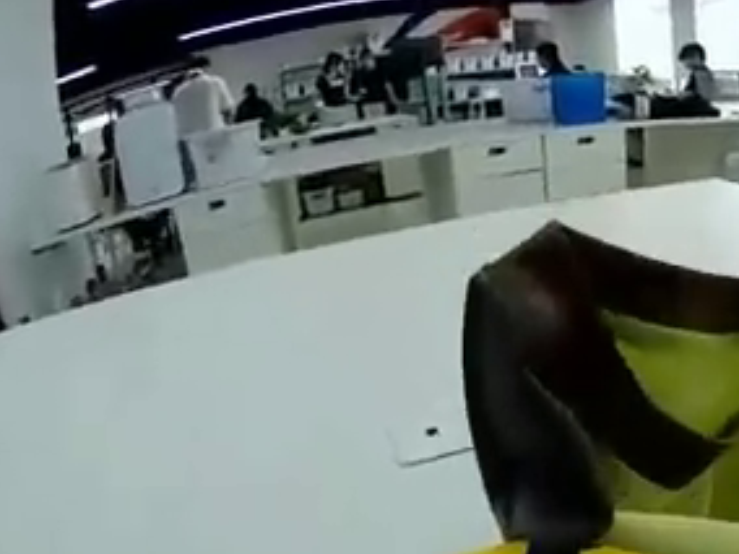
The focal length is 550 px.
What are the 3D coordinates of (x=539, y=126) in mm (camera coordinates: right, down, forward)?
(741, -696, 2347)

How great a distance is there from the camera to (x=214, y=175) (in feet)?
6.75

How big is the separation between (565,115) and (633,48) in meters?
4.05

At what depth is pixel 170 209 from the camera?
201.2 cm

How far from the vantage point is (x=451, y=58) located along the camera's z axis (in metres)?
5.47

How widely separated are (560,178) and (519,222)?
1.52 meters

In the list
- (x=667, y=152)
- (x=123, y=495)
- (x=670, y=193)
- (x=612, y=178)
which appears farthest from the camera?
(x=667, y=152)

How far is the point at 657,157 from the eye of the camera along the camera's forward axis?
3.16 meters

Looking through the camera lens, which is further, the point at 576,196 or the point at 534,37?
the point at 534,37

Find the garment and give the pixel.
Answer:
(690, 446)

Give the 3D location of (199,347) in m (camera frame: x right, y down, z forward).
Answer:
(-0.205, 0.077, 0.625)

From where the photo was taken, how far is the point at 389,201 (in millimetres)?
4596

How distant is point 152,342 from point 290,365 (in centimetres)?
25.5

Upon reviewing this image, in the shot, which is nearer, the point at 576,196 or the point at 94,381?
the point at 94,381

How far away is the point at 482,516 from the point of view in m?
0.29

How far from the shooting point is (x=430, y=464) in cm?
34.5

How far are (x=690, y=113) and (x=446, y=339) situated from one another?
2440 mm

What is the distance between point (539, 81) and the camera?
249.4 centimetres
